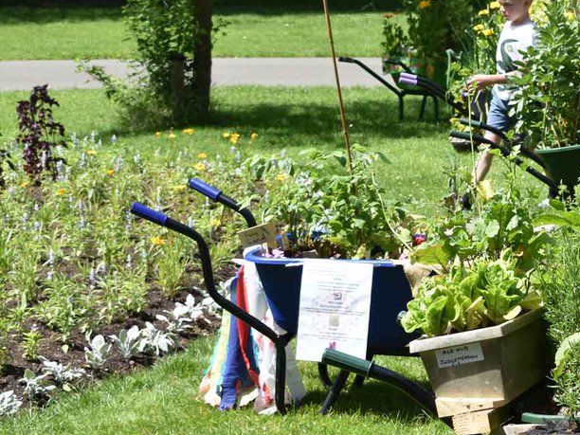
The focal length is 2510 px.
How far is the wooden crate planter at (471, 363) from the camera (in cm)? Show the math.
Edges: (428, 380), (551, 348)
Physical span ≈ 31.0 cm
Apparent span = sqrt((551 - 428)^2 + (380 - 348)^2) = 127 px
Distance = focal length * physical span / apparent span = 2510 * 31.0 / 127 = 612.7 cm
